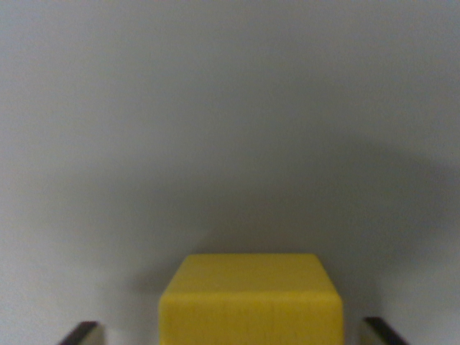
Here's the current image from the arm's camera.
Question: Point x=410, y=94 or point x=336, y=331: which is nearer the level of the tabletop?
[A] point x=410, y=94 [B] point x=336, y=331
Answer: [A]

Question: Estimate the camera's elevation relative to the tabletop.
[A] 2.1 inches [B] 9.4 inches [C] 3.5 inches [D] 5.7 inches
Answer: [D]

